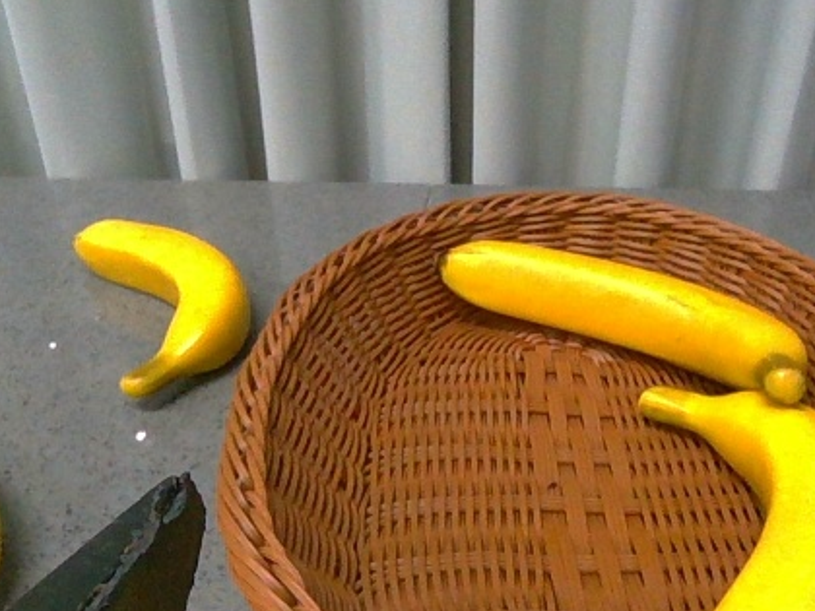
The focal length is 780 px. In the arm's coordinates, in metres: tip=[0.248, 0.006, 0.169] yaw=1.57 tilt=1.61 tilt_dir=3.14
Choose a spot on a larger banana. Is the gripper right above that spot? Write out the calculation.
Larger banana: at (656, 315)
Going straight down, the gripper lands: below the picture
Offset right in the picture: about 0.096 m
Offset up in the picture: about 0.242 m
Picture right, in the arm's axes = (cos(yaw), sin(yaw)) = (cos(1.57), sin(1.57)) = (0.001, 1.000)
Picture up, in the arm's axes = (-sin(yaw), cos(yaw)) = (-1.000, 0.001)
Move = offset right * picture right + offset up * picture up = 0.096 * (0.001, 1.000) + 0.242 * (-1.000, 0.001) = (-0.242, 0.096) m
New position = tip + move = (0.248, 0.006) + (-0.242, 0.096) = (0.006, 0.102) m
Distance to move = sqrt((-0.242)^2 + 0.096^2) = 0.260 m
Lined up (within 0.02 m)? 0.260 >= 0.02, so no
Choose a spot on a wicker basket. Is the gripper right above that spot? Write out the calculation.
Wicker basket: at (480, 557)
Going straight down, the gripper lands: below the picture
Offset right in the picture: about 0.007 m
Offset up in the picture: about 0.129 m
Picture right, in the arm's axes = (cos(yaw), sin(yaw)) = (cos(1.57), sin(1.57)) = (0.001, 1.000)
Picture up, in the arm's axes = (-sin(yaw), cos(yaw)) = (-1.000, 0.001)
Move = offset right * picture right + offset up * picture up = 0.007 * (0.001, 1.000) + 0.129 * (-1.000, 0.001) = (-0.129, 0.007) m
New position = tip + move = (0.248, 0.006) + (-0.129, 0.007) = (0.119, 0.013) m
Distance to move = sqrt((-0.129)^2 + 0.007^2) = 0.129 m
Lined up (within 0.02 m)? 0.129 >= 0.02, so no
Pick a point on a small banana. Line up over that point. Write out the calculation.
Small banana: at (165, 262)
Going straight down, the gripper lands: below the picture
Offset right in the picture: about -0.162 m
Offset up in the picture: about 0.330 m
Picture right, in the arm's axes = (cos(yaw), sin(yaw)) = (cos(1.57), sin(1.57)) = (0.001, 1.000)
Picture up, in the arm's axes = (-sin(yaw), cos(yaw)) = (-1.000, 0.001)
Move = offset right * picture right + offset up * picture up = -0.162 * (0.001, 1.000) + 0.330 * (-1.000, 0.001) = (-0.330, -0.162) m
New position = tip + move = (0.248, 0.006) + (-0.330, -0.162) = (-0.082, -0.156) m
Distance to move = sqrt((-0.330)^2 + (-0.162)^2) = 0.368 m
Lined up already (within 0.02 m)? 0.368 >= 0.02, so no
